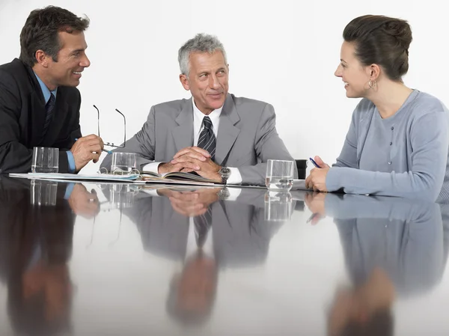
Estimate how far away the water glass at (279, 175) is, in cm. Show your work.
Opposite edges: (279, 159), (279, 190)
Real size ~ 10.5 cm
Size in pixels = 190 - 159 = 31 px
Focal length ~ 550 px
Depth = focal length * real size / size in pixels = 550 * 10.5 / 31 = 186.3 cm
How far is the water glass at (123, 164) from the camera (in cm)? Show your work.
Opposite edges: (111, 163), (136, 163)
Real size ~ 10.8 cm
Size in pixels = 136 - 111 = 25 px
Depth = focal length * real size / size in pixels = 550 * 10.8 / 25 = 237.6 cm
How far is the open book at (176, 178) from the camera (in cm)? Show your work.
Opposite edges: (142, 179), (221, 182)
Real size ~ 30.0 cm
Size in pixels = sqrt((221 - 142)**2 + (182 - 179)**2) = 79 px
Depth = focal length * real size / size in pixels = 550 * 30.0 / 79 = 208.9 cm
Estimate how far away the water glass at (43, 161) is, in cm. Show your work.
Opposite edges: (32, 159), (58, 159)
Real size ~ 11.3 cm
Size in pixels = 58 - 32 = 26 px
Depth = focal length * real size / size in pixels = 550 * 11.3 / 26 = 239.0 cm
